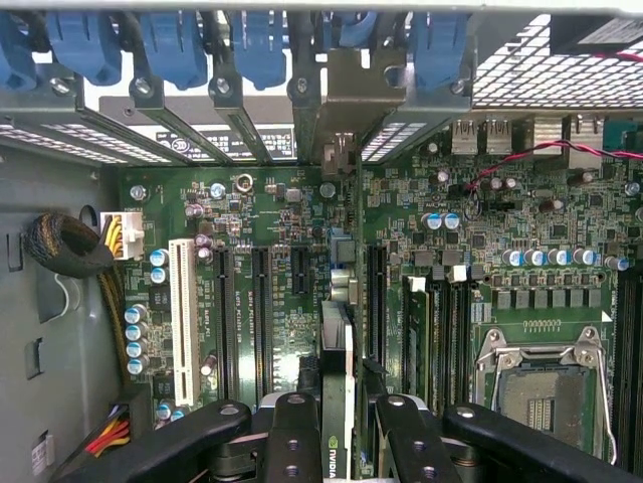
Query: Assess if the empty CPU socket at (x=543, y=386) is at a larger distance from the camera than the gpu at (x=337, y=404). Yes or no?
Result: Yes
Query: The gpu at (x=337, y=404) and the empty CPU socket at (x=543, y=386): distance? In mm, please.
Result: Around 153 mm.
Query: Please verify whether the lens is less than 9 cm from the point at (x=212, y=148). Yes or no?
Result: No
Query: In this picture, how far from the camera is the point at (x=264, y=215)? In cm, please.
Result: Close to 21.2 cm.
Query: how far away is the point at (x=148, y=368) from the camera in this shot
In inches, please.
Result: 8.3 in from the camera.
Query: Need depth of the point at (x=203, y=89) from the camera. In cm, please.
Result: The point at (x=203, y=89) sits about 10.0 cm away.
